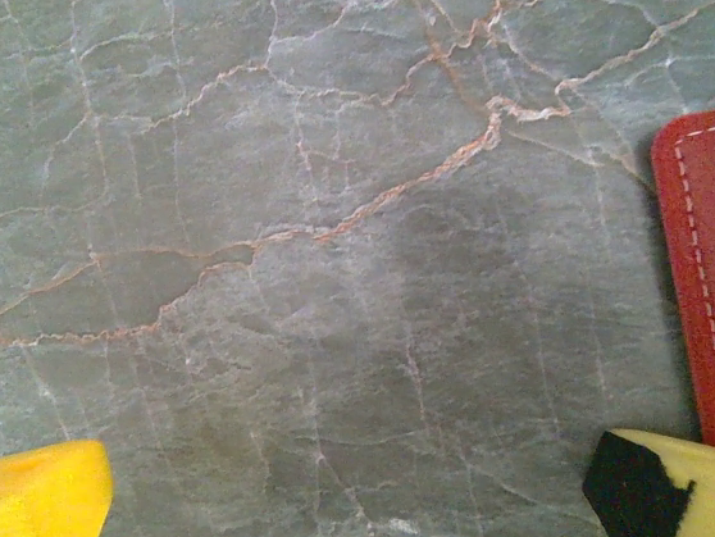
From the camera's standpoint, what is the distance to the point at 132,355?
0.109 meters

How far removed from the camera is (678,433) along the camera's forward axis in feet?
0.298

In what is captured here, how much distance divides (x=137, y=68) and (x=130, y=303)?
5.0cm

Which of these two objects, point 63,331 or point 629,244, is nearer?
point 629,244

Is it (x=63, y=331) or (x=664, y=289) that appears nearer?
(x=664, y=289)

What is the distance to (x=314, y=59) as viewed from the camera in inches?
3.87

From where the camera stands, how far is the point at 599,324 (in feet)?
0.302

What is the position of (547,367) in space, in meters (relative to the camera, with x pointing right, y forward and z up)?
(0.035, 0.094, -0.018)

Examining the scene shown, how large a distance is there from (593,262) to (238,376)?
0.073 meters

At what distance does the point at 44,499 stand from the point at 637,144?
0.373 ft

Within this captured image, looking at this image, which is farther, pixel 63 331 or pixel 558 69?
pixel 63 331

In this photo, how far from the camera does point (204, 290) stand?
0.105m

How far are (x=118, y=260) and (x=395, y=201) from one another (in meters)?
0.061

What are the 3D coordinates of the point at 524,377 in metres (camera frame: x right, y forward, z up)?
(0.031, 0.095, -0.020)

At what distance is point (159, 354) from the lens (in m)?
0.107

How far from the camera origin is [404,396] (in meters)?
0.099

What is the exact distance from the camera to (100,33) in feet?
0.348

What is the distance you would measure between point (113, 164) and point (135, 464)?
66 millimetres

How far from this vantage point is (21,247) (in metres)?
0.112

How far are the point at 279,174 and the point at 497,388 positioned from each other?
59 mm

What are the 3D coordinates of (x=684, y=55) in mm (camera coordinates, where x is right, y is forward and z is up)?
(57, 87, 37)
